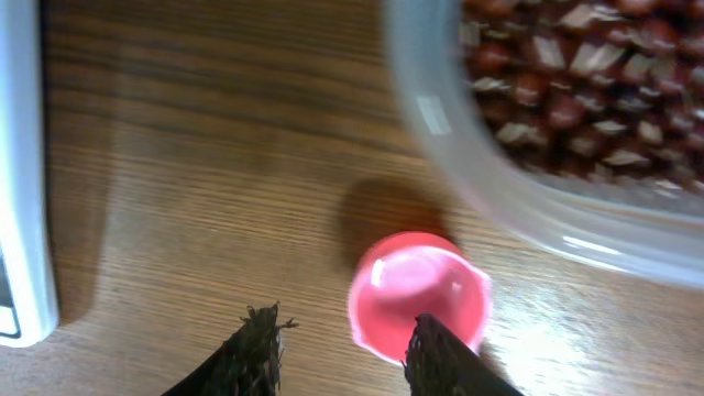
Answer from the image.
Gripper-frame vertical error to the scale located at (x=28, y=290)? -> down: 2.4 cm
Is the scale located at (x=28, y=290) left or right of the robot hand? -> left
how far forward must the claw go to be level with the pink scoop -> 3.9 cm
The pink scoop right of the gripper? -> yes
